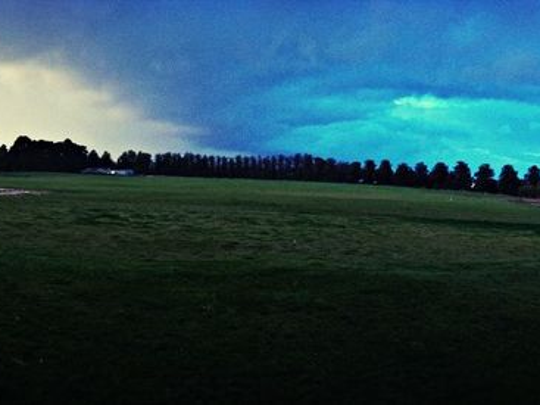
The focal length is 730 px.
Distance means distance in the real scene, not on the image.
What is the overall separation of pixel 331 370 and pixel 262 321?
1.71m

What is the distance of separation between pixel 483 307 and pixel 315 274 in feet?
8.82

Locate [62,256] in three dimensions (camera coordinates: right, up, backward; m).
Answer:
(-3.58, -0.94, -12.23)

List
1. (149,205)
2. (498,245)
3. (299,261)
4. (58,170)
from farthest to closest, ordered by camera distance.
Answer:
(58,170), (149,205), (498,245), (299,261)

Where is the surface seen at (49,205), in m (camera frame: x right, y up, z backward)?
(-7.24, -0.10, -23.20)

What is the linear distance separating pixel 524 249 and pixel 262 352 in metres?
10.6

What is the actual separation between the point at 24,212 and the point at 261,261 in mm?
9971

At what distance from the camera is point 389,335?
8.19 meters

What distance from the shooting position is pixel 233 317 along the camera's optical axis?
856 centimetres

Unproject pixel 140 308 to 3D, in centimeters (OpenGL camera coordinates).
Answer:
(-159, -130, -878)

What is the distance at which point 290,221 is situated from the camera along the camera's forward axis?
67.9 ft

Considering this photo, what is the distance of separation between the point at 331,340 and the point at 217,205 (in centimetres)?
1894

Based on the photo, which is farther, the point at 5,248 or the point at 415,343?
the point at 5,248

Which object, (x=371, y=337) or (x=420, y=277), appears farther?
(x=420, y=277)

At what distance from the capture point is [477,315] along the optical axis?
365 inches

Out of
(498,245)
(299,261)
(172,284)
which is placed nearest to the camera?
(172,284)

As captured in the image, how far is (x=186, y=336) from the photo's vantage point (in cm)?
764

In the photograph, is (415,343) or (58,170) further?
(58,170)

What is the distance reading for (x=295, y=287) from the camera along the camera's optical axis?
10417mm

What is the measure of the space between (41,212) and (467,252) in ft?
38.3

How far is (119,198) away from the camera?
2911cm

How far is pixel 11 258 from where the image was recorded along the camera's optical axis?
38.7 ft

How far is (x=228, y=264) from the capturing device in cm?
1218
